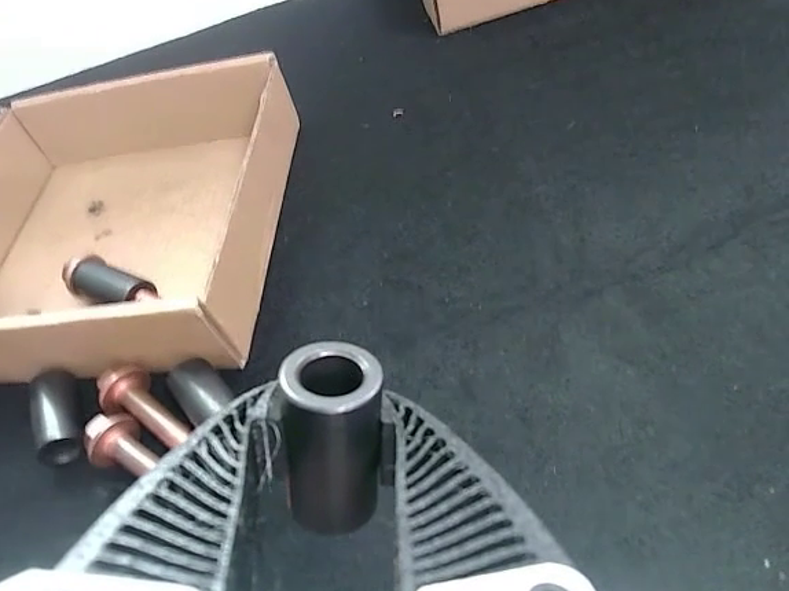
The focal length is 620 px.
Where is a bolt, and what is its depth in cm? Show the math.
Location: (112, 435)
Edges: (98, 414), (129, 470)
Span in the image = √((129 − 98)² + (470 − 414)²) = 64 px
Actual span ≈ 2.3 cm
Distance from the camera = focal length × actual span / span in the image = 620 × 2.3 / 64 = 22.3 cm
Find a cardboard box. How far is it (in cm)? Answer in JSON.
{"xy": [154, 172], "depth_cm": 33.2}
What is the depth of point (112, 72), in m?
0.43
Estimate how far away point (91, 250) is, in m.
0.30
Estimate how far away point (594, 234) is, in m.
0.24
